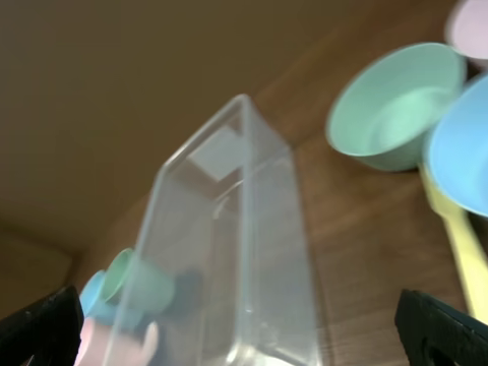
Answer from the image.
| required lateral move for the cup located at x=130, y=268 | left |
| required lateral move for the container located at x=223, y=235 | left |
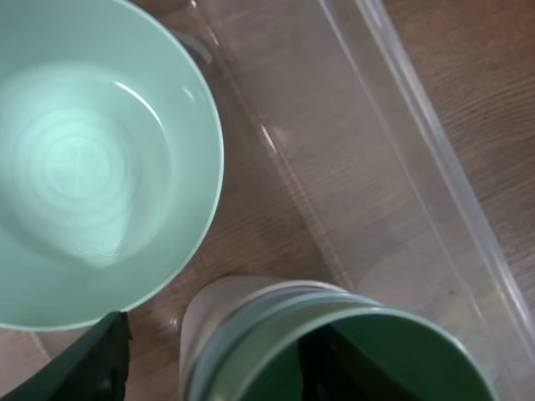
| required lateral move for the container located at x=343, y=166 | right |
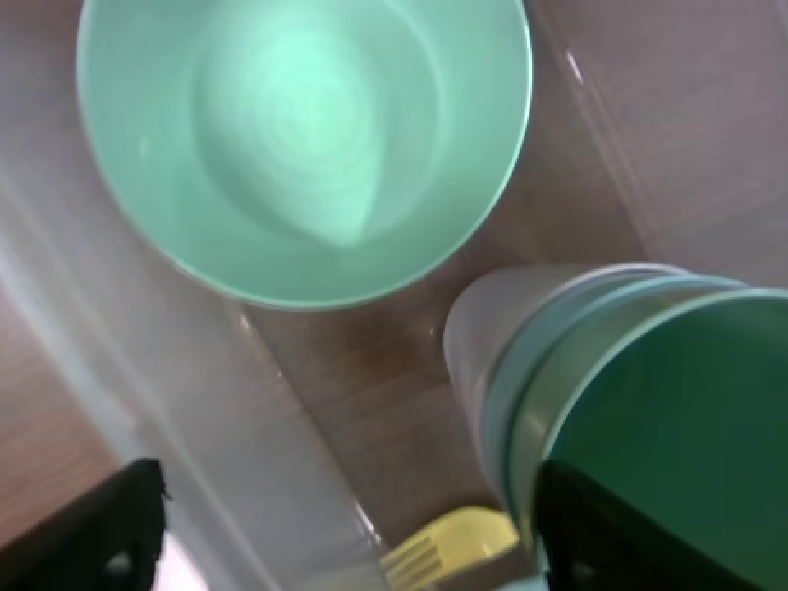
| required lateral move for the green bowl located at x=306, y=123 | left |
